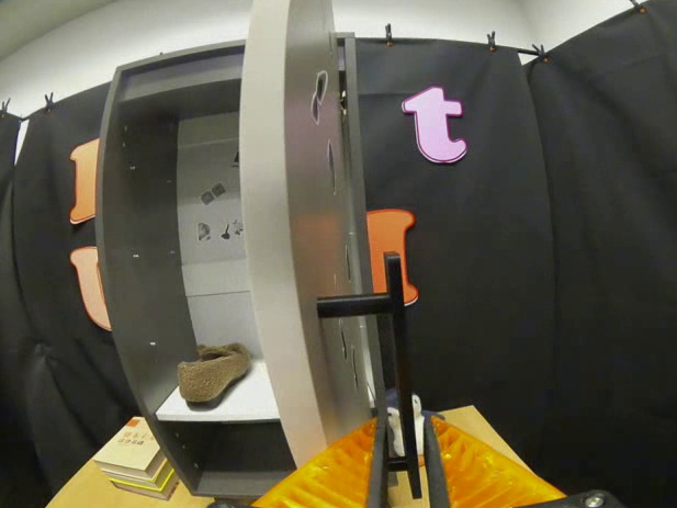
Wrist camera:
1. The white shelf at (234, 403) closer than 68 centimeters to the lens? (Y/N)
Y.
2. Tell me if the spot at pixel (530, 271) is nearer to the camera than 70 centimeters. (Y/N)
N.
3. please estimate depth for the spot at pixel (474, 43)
~95.5 centimeters.
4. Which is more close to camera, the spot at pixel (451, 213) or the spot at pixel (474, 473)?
The spot at pixel (474, 473).
